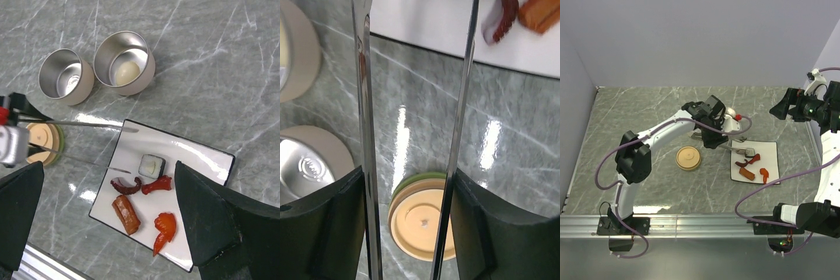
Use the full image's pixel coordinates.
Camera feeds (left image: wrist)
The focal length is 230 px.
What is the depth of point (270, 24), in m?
0.405
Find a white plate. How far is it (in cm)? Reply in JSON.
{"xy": [199, 158], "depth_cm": 40.7}
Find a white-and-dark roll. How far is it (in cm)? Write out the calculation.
Location: (151, 166)
Opposite edges: (141, 163), (163, 169)
Apparent span = √((163 - 141)² + (169 - 163)²) = 23 px
Physical span ≈ 4.2 cm
Distance = focal length × physical span / apparent span = 230 × 4.2 / 23 = 42.0 cm
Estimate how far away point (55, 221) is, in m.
0.531
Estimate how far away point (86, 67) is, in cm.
49.8
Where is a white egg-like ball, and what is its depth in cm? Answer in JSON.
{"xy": [127, 71], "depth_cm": 45.9}
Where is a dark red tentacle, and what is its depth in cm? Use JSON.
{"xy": [126, 189], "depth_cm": 44.8}
